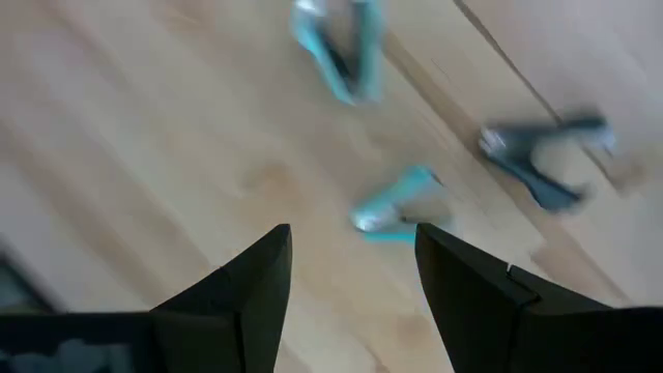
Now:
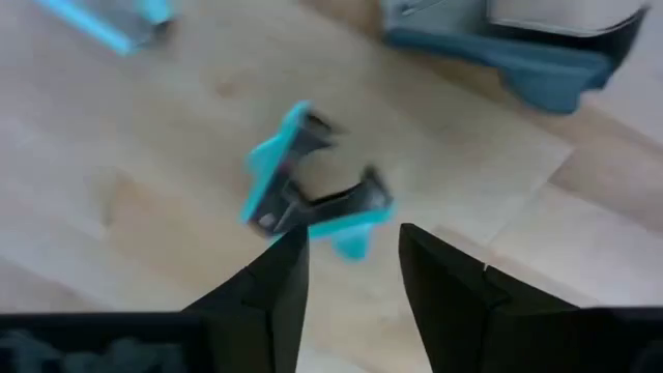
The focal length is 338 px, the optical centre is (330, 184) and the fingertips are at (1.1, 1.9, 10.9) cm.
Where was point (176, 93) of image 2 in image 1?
[349, 132]
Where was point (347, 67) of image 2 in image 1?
[455, 157]
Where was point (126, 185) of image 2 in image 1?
[279, 170]
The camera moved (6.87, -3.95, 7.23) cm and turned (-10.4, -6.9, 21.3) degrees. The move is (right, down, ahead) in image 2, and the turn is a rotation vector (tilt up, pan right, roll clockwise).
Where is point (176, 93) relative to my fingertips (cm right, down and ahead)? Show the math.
Match in image 1: (349, 132)
Lens distortion: small
Without the rotation = (349, 132) rotated by (10.4, 6.9, -21.3) degrees = (358, 56)
Disparity in x = 358 - 176 = 182 px
Pixels from centre = 358 - 330 = 28 px
Depth = (focal length × move right - pixels from centre × move ahead) / disparity = (338 × 6.87 - 28 × 7.23) / 182 = (2322.06 - 202.44) / 182 = 2119.62 / 182 = 11.6 cm
Right of the camera = (x - centre x) × depth / focal length = (176 - 330) × 11.6 / 338 = -5.3 cm
Down from the camera = (y - centre y) × depth / focal length = (93 - 184) × 11.6 / 338 = -3.1 cm
From the fingertips = (right, down, depth) - fingertips = (-5.3, -3.1, 11.6) - (1.1, 1.9, 10.9) = (-6.4, -5.0, 0.7) cm
If I closed now, would that point be between the fingertips? no
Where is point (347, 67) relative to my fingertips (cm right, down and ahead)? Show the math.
Match in image 1: (455, 157)
Lens distortion: small
Without the rotation = (455, 157) rotated by (10.4, 6.9, -21.3) degrees = (477, 35)
Disparity in x = 477 - 347 = 130 px
Pixels from centre = 477 - 330 = 147 px
Depth = (focal length × move right - pixels from centre × move ahead) / disparity = (338 × 6.87 - 147 × 7.23) / 130 = (2322.06 - 1062.81) / 130 = 1259.25 / 130 = 9.7 cm
Right of the camera = (x - centre x) × depth / focal length = (347 - 330) × 9.7 / 338 = 0.5 cm
Down from the camera = (y - centre y) × depth / focal length = (67 - 184) × 9.7 / 338 = -3.4 cm
From the fingertips = (right, down, depth) - fingertips = (0.5, -3.4, 9.7) - (1.1, 1.9, 10.9) = (-0.6, -5.3, -1.2) cm
If I closed now, would that point be between the fingertips? no
